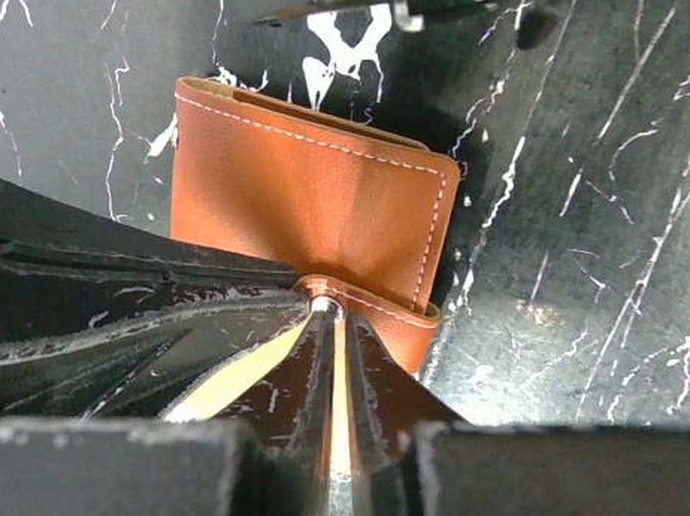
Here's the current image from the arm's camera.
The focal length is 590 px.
> How much more must the gripper move forward for its fingers to be level with the small brown leather-like folding wallet? Use centimetres. Digits only.
2
